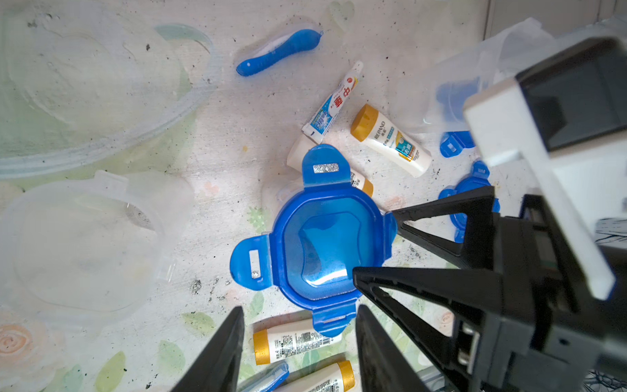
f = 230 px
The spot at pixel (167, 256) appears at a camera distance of 25.7 cm.
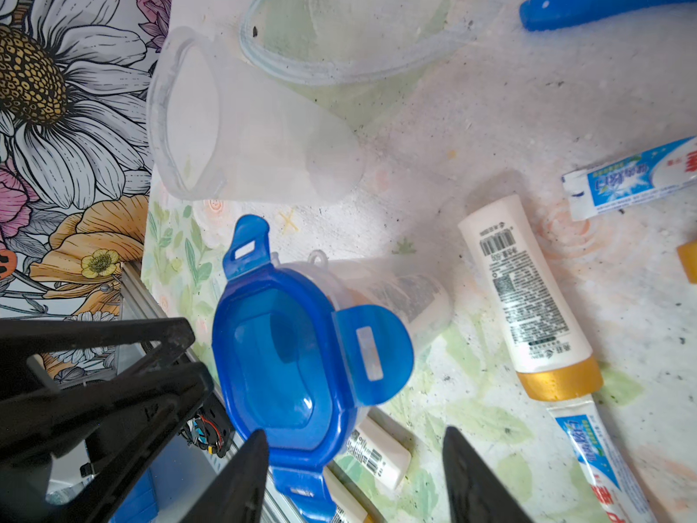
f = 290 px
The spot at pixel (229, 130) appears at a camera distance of 16.4 cm.
